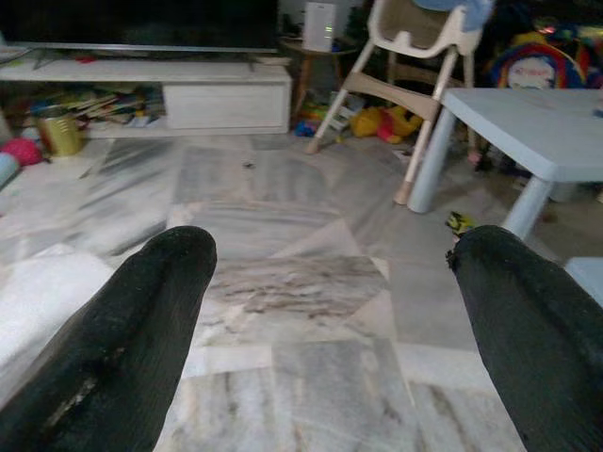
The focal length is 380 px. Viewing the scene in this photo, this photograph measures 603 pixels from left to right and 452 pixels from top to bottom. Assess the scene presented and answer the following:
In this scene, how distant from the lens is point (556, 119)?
1070 millimetres

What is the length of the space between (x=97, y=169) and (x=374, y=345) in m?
1.201

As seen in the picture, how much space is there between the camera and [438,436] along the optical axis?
0.788m

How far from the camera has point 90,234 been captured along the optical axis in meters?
1.168

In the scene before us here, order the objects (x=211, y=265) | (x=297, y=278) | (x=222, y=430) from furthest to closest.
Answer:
(x=297, y=278), (x=222, y=430), (x=211, y=265)

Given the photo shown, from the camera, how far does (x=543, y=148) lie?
916 millimetres

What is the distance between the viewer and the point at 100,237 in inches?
45.66

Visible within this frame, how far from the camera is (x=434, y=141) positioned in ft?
4.088

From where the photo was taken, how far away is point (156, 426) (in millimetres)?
72

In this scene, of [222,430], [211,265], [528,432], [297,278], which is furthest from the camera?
[297,278]

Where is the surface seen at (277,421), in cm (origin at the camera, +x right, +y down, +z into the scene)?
(-5.0, 41.7, 78.8)

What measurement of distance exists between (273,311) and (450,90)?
2.839 ft

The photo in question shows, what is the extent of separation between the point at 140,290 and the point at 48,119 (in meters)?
1.686

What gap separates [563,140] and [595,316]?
110.7 centimetres

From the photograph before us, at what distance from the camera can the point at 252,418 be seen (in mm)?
787

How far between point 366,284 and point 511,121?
599 millimetres

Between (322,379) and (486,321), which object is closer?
(486,321)

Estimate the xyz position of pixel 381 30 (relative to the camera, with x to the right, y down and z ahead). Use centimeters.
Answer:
(30.9, -74.0, 146.5)

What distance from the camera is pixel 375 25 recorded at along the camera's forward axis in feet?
4.744

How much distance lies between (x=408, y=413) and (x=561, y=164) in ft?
2.143

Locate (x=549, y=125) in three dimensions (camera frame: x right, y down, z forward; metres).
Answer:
(0.677, -0.261, 1.028)

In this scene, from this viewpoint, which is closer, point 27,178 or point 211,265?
point 211,265

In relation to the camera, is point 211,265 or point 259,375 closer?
point 211,265
